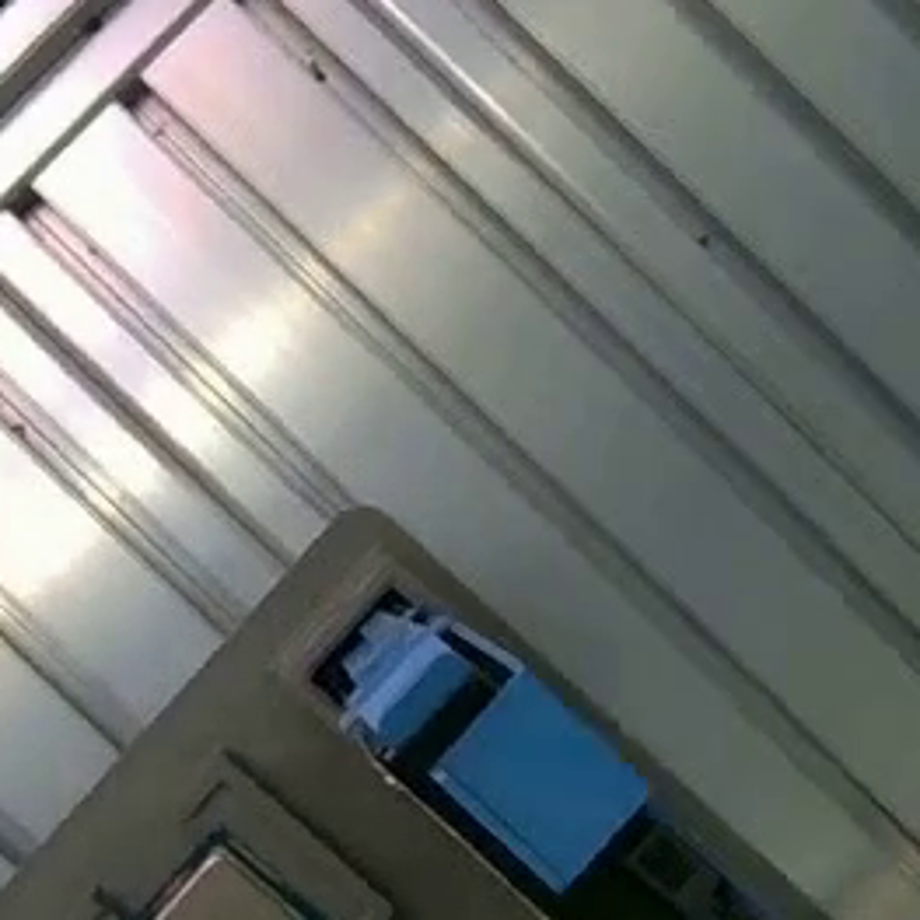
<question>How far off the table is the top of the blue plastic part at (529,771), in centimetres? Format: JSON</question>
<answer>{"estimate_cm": 16.1}</answer>
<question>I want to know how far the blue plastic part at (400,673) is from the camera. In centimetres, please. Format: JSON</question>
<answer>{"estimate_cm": 20.1}</answer>
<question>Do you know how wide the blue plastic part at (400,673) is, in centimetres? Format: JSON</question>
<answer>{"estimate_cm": 2.1}</answer>
